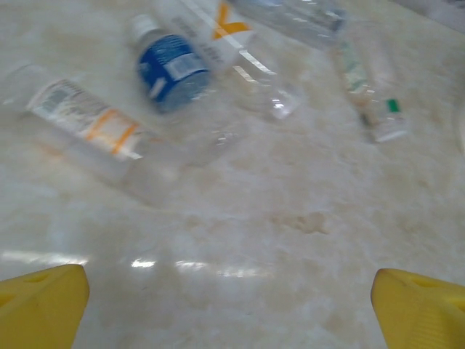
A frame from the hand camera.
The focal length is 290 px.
which is closer to the gripper's fingertips, the blue-labelled bottle near x=171, y=73 or the orange-marked bottle near x=240, y=51? choose one.
1. the orange-marked bottle
2. the blue-labelled bottle
2
Which of the orange-striped bottle near x=95, y=127 and the green-capped bottle near x=374, y=102 is the more distant one from the gripper's fingertips?
1. the green-capped bottle
2. the orange-striped bottle
1
